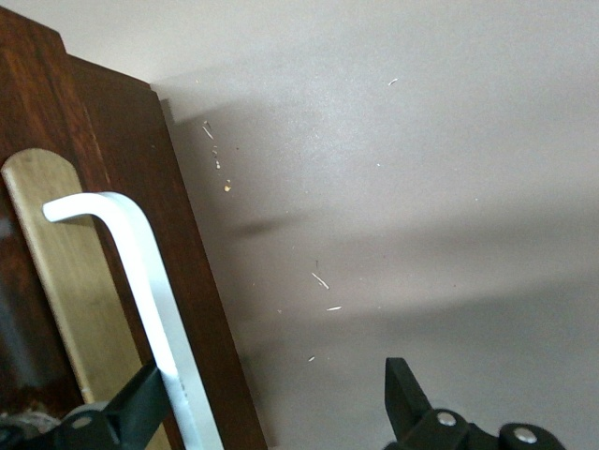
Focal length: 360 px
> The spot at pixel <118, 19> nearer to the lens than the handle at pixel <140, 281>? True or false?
false
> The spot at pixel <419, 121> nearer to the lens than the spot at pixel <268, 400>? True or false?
true
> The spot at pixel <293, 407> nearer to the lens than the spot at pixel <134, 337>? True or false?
false
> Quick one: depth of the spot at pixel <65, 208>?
approx. 138 millimeters
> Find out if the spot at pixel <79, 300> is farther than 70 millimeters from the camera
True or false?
true
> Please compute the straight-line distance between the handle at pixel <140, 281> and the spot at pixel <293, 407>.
approx. 213 millimeters
